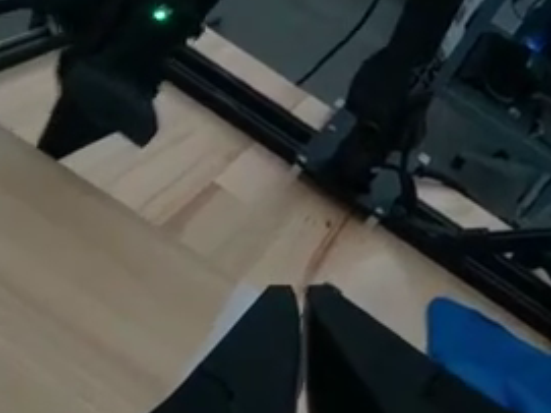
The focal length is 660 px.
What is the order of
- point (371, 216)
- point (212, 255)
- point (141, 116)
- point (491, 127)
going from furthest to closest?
point (491, 127), point (371, 216), point (212, 255), point (141, 116)

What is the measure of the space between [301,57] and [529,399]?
2767 mm

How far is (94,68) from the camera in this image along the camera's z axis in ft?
1.202

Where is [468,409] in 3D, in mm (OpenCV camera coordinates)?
(19, 20, 67)

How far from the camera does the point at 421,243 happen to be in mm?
799

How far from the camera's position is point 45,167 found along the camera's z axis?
391mm

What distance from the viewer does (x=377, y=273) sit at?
2.384 feet

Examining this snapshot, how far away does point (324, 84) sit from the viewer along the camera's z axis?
10.316 feet

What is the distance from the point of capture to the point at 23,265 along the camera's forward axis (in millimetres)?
332

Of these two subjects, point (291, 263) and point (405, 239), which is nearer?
point (291, 263)

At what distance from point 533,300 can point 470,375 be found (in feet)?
0.734

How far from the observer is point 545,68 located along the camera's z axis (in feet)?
11.025

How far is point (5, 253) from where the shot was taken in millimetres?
333

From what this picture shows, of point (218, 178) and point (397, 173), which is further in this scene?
point (397, 173)

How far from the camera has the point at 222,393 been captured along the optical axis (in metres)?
0.069

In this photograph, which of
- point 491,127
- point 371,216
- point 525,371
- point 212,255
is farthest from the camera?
point 491,127

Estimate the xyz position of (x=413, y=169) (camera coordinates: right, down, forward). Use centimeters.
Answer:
(17.0, -4.5, 82.7)

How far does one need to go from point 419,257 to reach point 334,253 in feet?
0.433

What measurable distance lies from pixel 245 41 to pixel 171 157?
2.535 meters

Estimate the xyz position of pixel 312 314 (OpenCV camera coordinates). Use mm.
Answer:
(5, 16, 96)

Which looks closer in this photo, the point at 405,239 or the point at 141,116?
the point at 141,116

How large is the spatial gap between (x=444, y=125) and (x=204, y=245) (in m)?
3.045

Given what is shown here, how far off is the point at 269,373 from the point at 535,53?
3.586 meters
